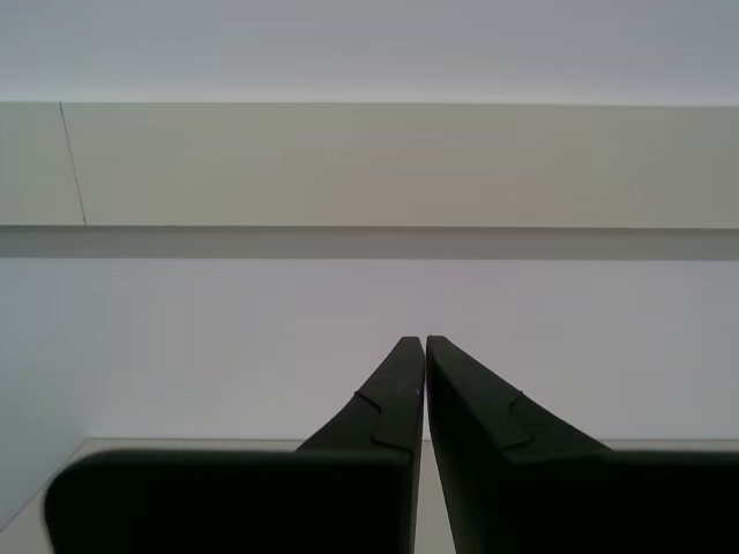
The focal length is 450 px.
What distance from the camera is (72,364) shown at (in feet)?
1.958

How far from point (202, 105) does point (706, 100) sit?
52.6cm

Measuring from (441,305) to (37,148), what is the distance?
1.574 ft

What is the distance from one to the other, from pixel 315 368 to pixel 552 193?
0.361 metres

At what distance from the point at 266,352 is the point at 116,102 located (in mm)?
331

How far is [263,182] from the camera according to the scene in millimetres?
481

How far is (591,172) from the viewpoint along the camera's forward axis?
0.475 metres

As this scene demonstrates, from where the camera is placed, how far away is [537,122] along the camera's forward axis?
459mm

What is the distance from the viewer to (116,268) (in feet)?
1.854

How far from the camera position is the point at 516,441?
0.059 m

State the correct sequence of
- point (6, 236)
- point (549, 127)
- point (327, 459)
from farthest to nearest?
point (6, 236) > point (549, 127) > point (327, 459)

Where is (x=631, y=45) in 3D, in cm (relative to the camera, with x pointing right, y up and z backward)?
(26.1, 24.4, -46.4)

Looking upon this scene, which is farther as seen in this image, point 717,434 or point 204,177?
point 717,434

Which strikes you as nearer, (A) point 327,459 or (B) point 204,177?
(A) point 327,459

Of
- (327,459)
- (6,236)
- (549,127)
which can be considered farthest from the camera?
(6,236)

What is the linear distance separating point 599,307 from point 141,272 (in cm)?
58.3

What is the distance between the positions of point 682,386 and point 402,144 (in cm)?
50.0

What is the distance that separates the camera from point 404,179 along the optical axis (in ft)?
1.571

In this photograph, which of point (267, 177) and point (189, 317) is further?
point (189, 317)

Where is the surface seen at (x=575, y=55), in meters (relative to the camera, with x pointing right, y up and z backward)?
(0.205, 0.235, -0.468)

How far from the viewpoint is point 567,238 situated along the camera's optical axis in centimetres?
55.4

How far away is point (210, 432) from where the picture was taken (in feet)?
2.048

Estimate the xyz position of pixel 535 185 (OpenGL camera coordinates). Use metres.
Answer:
(0.166, 0.102, -0.480)
